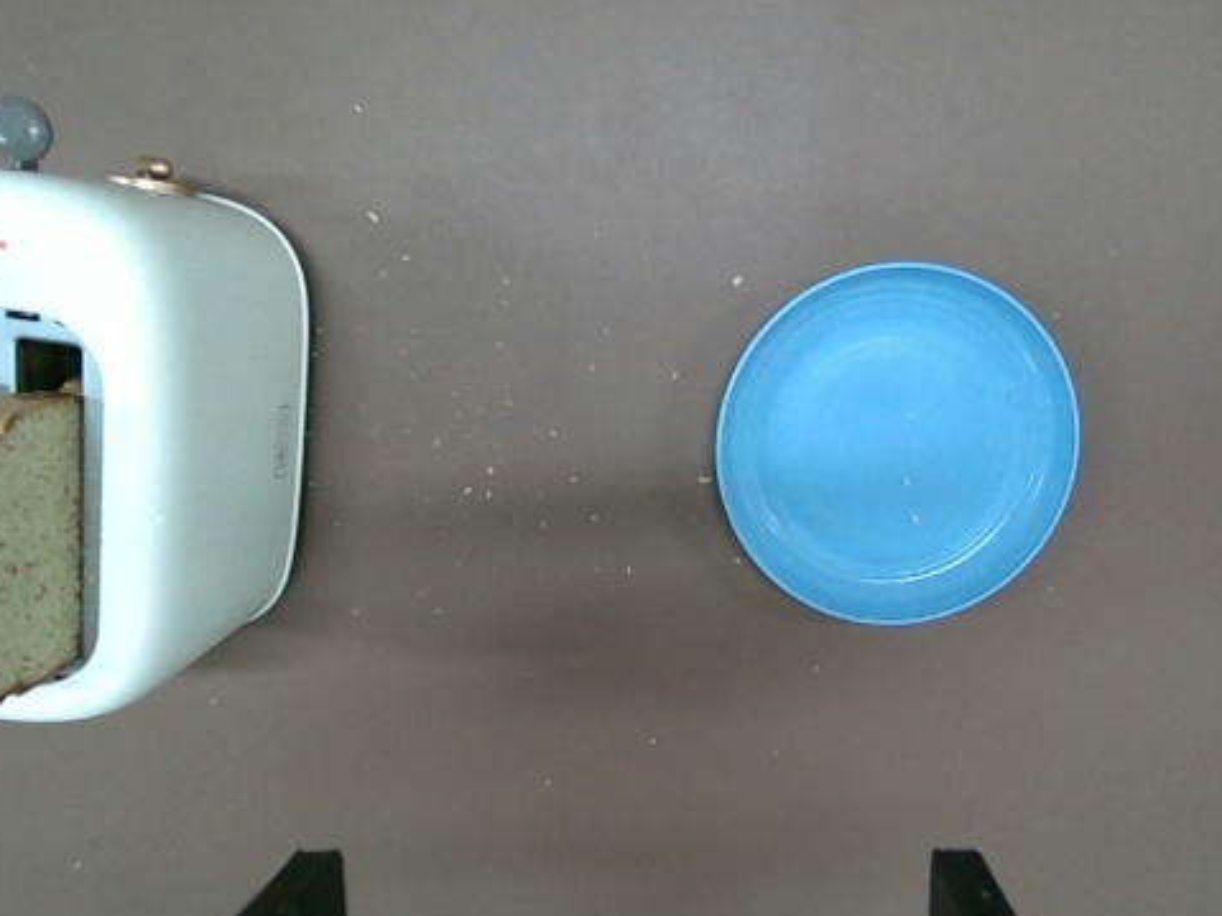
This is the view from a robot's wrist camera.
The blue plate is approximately 19.9 centimetres in width.
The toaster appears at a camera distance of 37.8 centimetres.
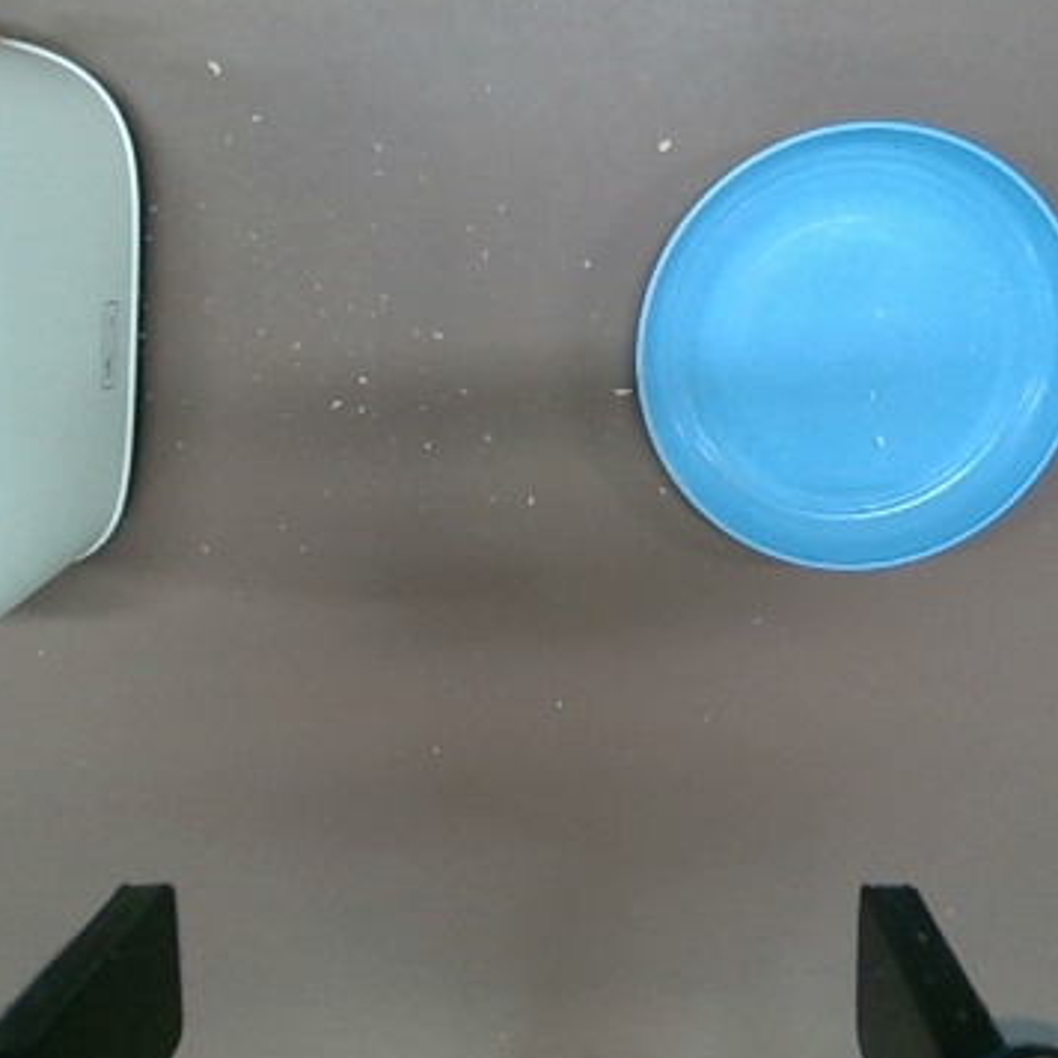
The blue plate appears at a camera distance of 52.1 centimetres.
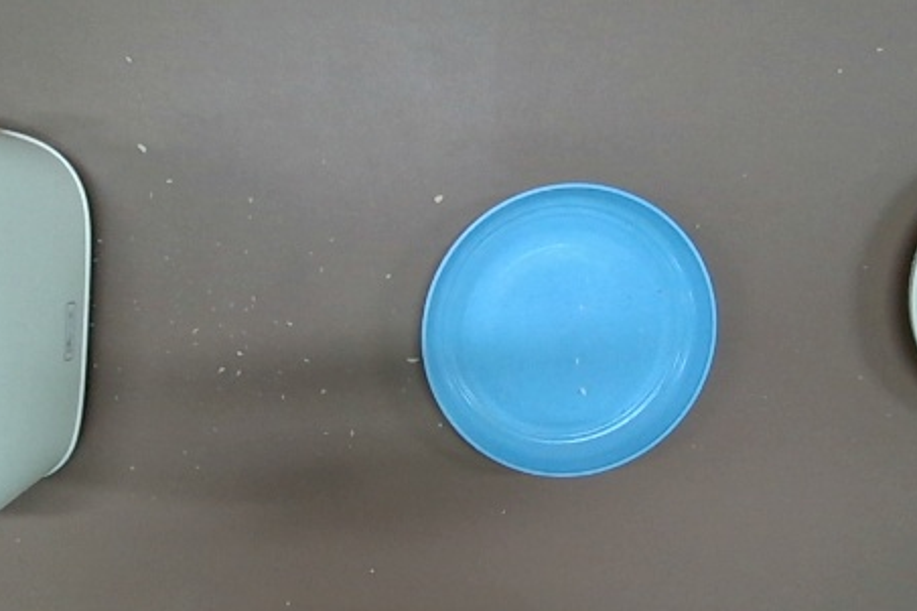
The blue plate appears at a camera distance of 54.4 centimetres.
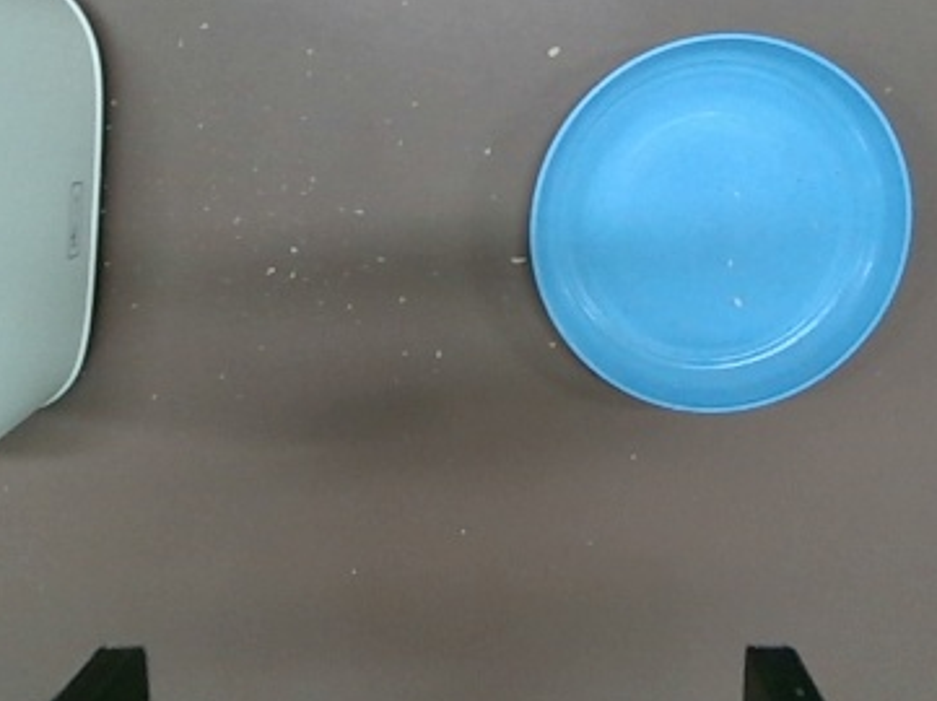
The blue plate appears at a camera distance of 53.7 centimetres.
